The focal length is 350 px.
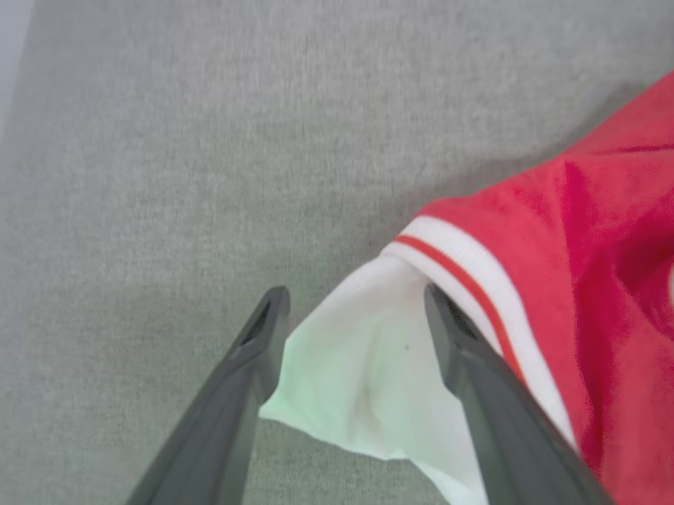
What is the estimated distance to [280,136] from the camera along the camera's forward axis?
16.0cm

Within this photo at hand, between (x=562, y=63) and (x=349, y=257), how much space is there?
0.13m

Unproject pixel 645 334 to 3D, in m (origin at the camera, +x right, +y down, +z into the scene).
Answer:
(0.093, 0.025, 0.096)

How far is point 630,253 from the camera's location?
0.336ft

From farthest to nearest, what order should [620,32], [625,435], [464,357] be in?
[620,32], [625,435], [464,357]

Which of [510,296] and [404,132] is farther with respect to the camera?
[404,132]

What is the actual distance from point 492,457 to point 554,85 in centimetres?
15.1

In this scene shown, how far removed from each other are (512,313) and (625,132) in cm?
7.9

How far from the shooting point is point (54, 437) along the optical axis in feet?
0.53

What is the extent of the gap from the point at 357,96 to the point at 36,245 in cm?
17.9

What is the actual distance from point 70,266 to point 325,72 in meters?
0.16

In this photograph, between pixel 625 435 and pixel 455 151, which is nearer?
pixel 625 435

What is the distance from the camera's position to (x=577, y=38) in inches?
5.58

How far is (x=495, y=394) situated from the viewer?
6.3 centimetres

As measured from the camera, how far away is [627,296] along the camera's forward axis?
0.10 meters

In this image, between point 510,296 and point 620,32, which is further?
point 620,32

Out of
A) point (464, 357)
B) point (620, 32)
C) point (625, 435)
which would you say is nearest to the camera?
point (464, 357)

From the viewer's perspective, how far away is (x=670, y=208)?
0.09 metres

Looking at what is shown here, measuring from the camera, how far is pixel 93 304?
0.17 m

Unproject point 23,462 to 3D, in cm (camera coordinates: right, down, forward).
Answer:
(-14.9, 10.0, 16.5)

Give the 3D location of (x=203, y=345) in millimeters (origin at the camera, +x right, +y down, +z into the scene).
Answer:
(-57, 40, 151)

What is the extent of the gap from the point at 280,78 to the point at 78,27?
0.478ft

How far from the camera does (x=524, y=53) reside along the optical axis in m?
0.14
